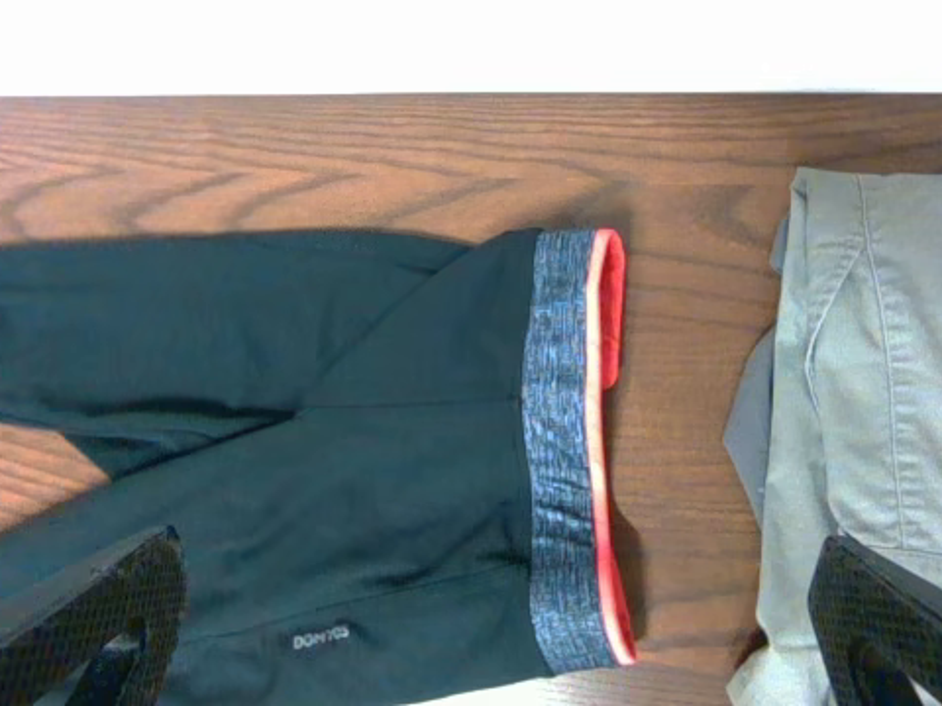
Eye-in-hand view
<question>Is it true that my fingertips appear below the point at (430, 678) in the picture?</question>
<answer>No</answer>
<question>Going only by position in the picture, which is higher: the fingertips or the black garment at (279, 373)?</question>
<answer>The black garment at (279, 373)</answer>
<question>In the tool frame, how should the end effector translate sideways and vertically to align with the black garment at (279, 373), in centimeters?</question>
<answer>Left by 15.1 centimeters; down by 12.4 centimeters</answer>
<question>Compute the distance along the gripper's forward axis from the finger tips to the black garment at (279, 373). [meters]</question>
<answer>0.315 meters</answer>
